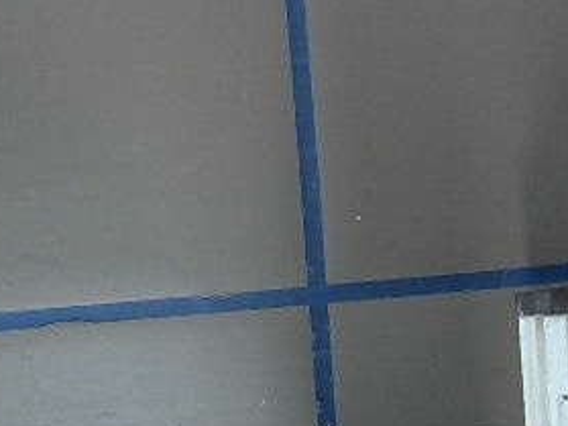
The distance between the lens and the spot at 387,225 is 501 mm.
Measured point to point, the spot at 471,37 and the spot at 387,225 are 104 mm apart.
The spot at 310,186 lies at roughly 501 mm from the camera.
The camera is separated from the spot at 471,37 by 505 mm.
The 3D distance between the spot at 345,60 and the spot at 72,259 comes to 175 mm.
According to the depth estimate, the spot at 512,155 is 504 mm from the camera.
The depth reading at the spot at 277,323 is 498 mm.
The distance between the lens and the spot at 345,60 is 503 mm.
